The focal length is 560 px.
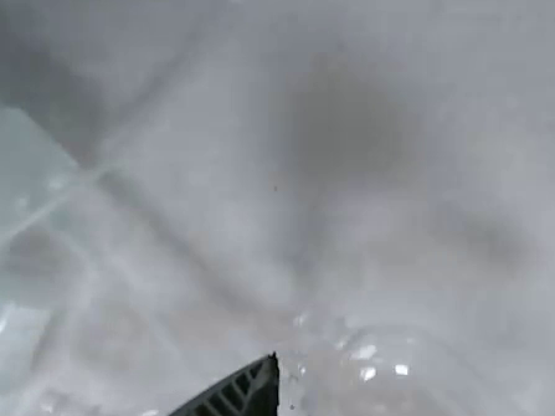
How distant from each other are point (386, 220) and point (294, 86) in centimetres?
4.1

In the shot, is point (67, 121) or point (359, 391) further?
point (359, 391)

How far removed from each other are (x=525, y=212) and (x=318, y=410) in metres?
0.080

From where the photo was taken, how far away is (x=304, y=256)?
14.0cm

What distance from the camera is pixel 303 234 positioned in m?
0.138

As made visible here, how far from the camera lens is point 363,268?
14.3 cm

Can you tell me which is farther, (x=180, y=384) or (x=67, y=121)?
(x=180, y=384)

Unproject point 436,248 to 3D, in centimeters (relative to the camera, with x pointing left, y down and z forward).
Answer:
(-4.1, 1.1, 14.2)

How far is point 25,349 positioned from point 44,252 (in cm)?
2.9

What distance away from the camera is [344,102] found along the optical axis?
12.5 cm

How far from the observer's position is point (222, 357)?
150mm

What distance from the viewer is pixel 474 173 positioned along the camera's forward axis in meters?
0.134

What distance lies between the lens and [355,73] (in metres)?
0.123

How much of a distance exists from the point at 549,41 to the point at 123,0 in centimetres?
9.1

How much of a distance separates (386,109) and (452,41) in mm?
20

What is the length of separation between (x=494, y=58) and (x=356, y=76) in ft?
0.102

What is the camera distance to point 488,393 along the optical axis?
16.4 cm

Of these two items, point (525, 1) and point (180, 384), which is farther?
point (180, 384)

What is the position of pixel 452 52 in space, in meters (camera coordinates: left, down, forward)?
(-0.039, -0.034, 0.122)

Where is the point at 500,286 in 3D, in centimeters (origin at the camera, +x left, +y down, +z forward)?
(-6.0, 2.1, 14.8)

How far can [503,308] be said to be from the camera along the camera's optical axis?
15.2 centimetres
